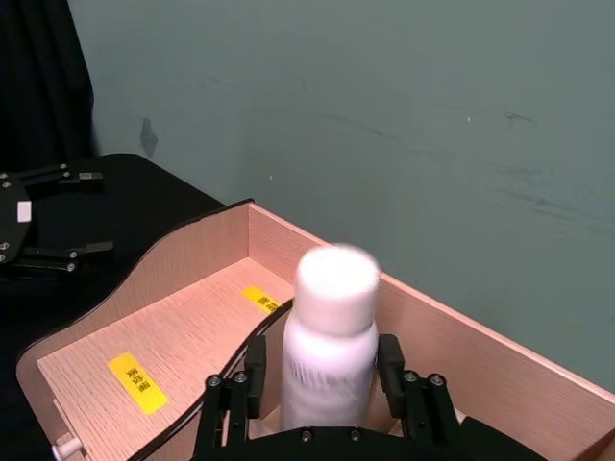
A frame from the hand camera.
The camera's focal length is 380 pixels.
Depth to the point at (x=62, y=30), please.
About 74.5 centimeters.

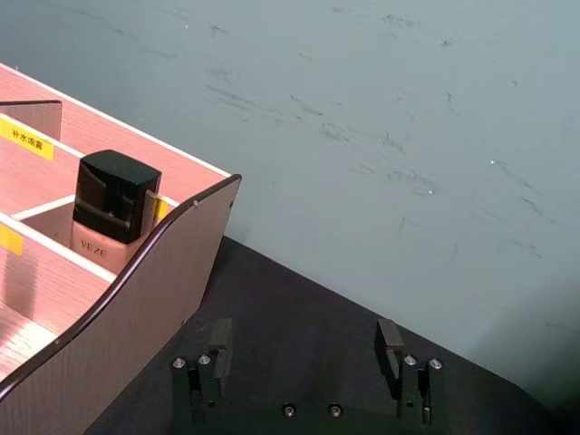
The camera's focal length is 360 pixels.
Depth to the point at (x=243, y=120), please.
About 41.1 centimeters.

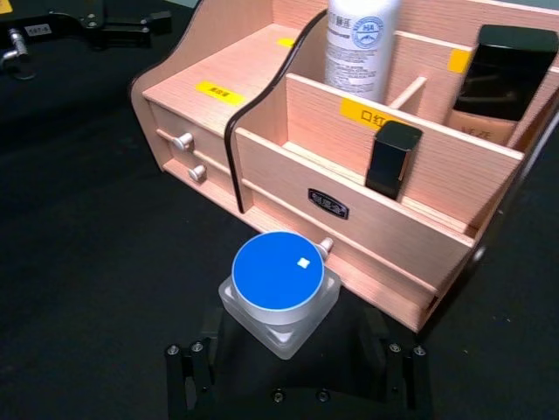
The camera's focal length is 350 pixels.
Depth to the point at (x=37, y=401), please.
About 21.2 centimeters.

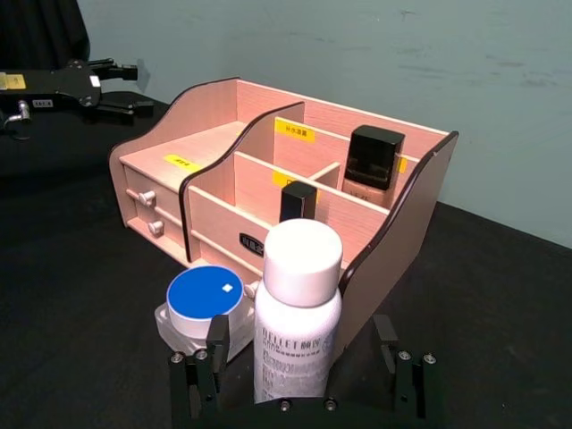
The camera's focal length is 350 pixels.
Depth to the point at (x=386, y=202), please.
About 28.7 centimeters.

